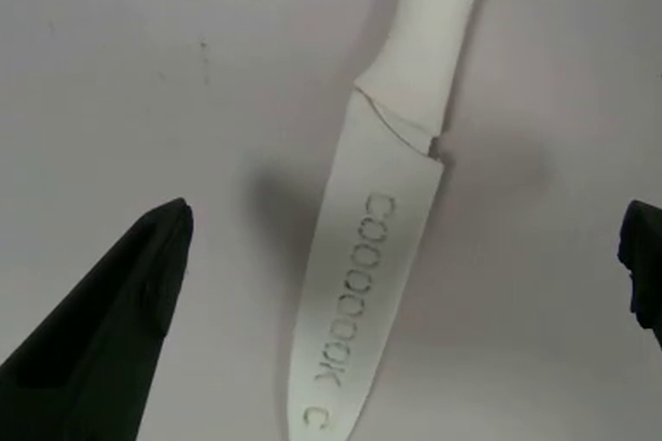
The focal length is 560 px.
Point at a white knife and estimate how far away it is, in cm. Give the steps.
Position in the image: (386, 170)
Endpoints: (327, 185), (427, 212)
Size in the image = √((427 - 327)² + (212 - 185)²) = 104 px
Physical size ≈ 3.0 cm
Distance = focal length × physical size / size in the image = 560 × 3.0 / 104 = 16.2 cm
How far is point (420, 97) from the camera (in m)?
0.15
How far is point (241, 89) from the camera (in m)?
0.16
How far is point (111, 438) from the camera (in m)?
0.08
